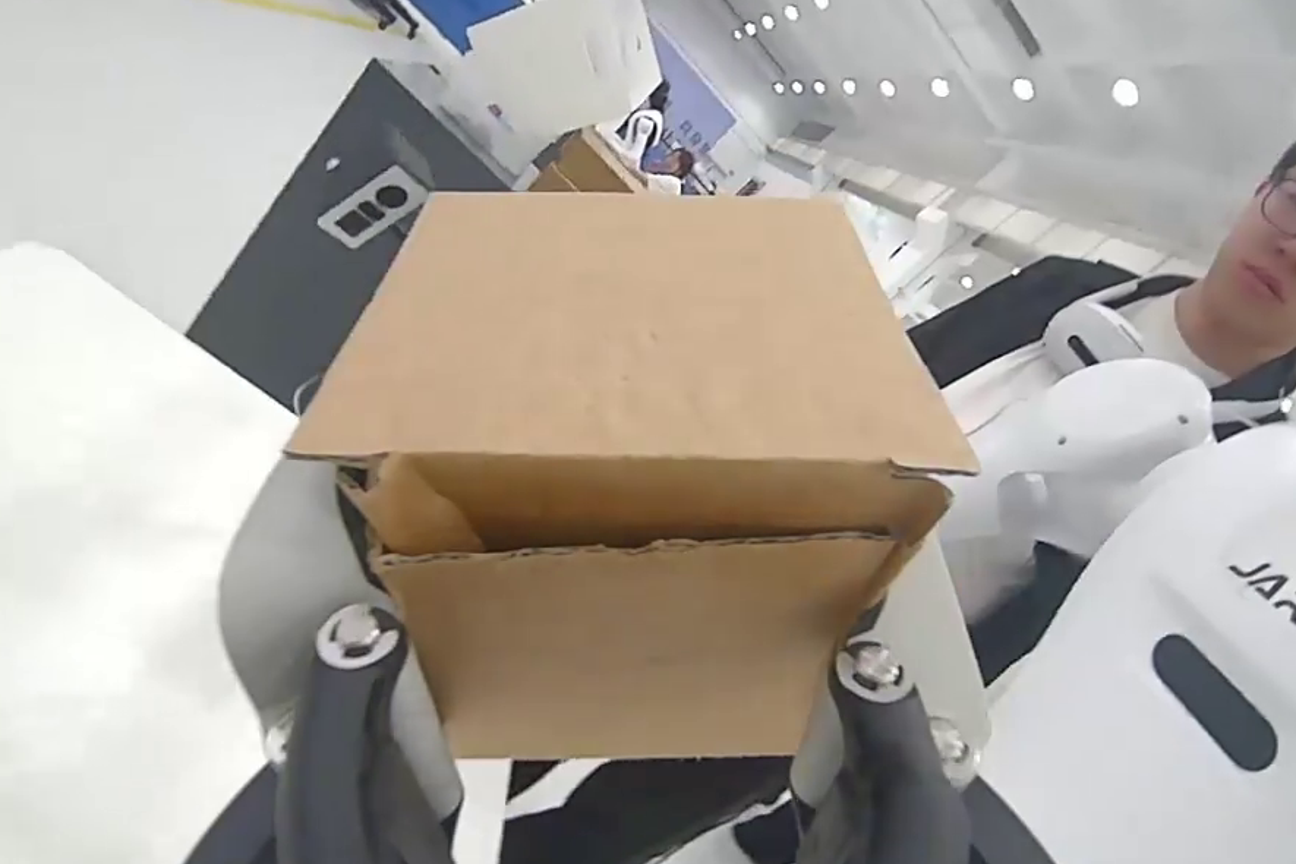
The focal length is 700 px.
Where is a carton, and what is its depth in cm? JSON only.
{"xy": [633, 355], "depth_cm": 9.6}
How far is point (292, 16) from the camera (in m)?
4.062
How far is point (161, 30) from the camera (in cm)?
269.2
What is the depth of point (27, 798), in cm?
35.3
